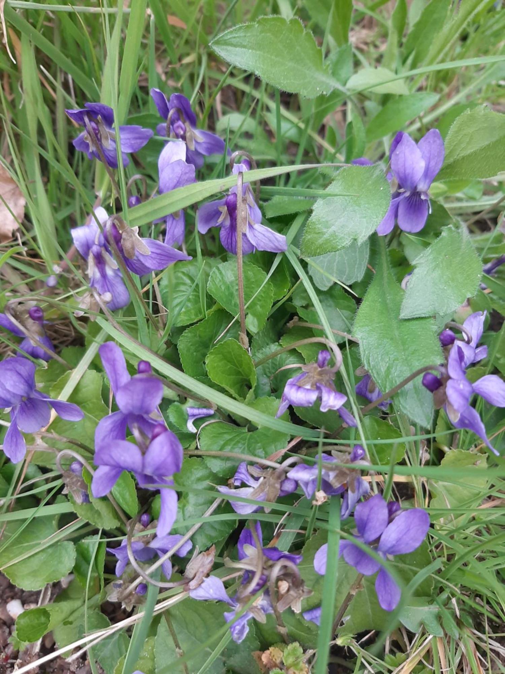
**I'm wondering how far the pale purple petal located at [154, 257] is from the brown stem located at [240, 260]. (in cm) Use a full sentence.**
The direct distance between the brown stem located at [240, 260] and the pale purple petal located at [154, 257] works out to 1.6 cm.

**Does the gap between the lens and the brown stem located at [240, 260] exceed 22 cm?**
No

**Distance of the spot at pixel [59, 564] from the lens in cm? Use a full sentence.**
The spot at pixel [59, 564] has a depth from the camera of 14.8 cm.

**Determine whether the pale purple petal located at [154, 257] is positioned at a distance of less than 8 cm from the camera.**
No

